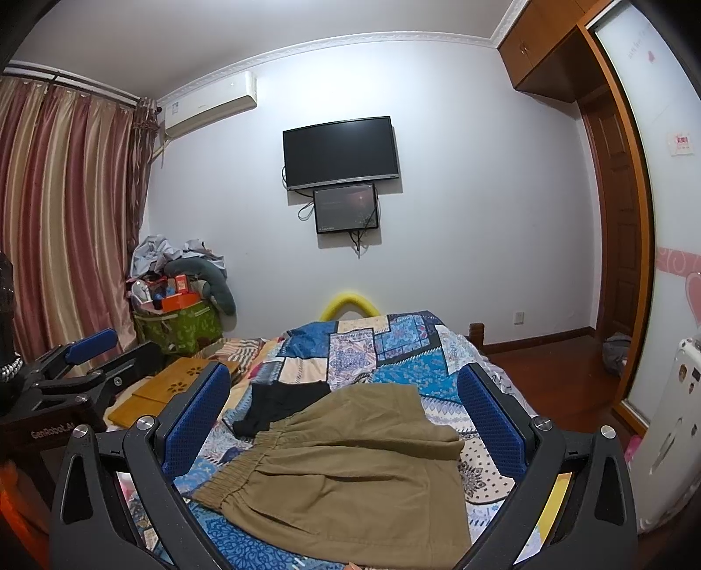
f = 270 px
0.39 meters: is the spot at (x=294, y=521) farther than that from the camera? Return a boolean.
false
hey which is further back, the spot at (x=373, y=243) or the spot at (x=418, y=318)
spot at (x=373, y=243)
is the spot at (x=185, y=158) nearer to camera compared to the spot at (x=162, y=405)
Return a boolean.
false
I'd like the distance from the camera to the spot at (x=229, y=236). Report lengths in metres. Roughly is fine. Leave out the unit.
1.8
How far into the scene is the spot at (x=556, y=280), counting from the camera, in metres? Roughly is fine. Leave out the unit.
1.6
